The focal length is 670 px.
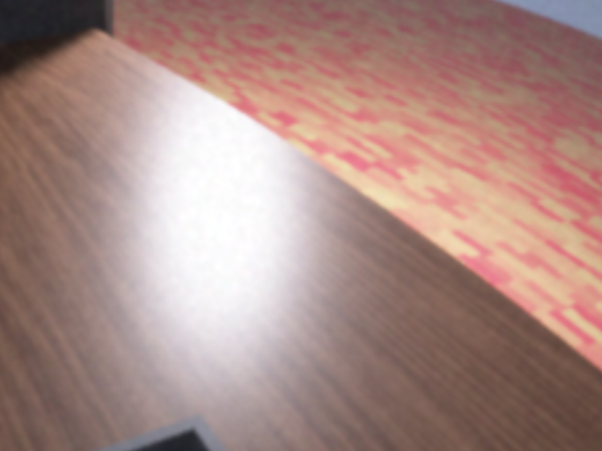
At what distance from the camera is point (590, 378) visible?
251mm

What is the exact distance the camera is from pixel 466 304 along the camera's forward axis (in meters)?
0.284

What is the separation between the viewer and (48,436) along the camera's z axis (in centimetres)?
19.4

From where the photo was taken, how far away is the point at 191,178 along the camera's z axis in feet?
1.178

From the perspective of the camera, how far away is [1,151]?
372 mm

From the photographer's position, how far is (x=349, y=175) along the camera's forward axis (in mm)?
1851

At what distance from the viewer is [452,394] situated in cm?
23.4

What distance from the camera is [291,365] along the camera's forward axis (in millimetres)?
238
